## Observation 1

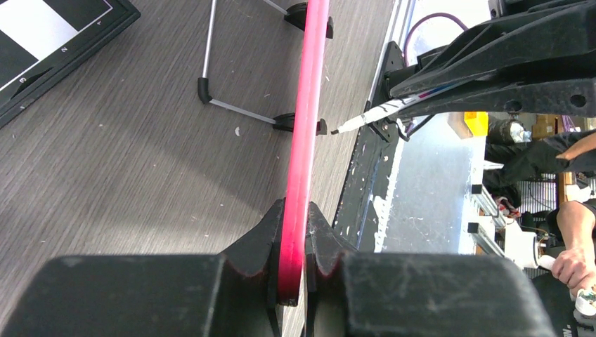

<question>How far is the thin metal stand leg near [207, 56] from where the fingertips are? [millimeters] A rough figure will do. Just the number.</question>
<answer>236</answer>
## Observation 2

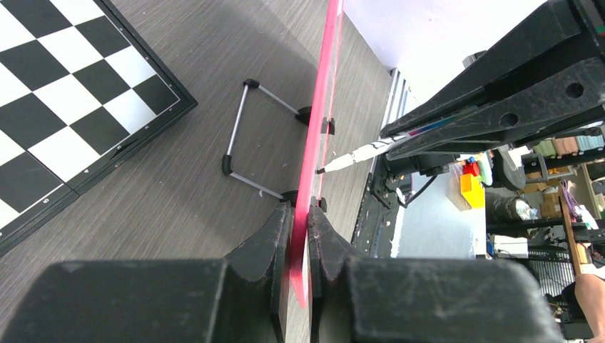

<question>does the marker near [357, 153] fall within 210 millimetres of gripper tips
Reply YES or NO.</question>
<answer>YES.</answer>
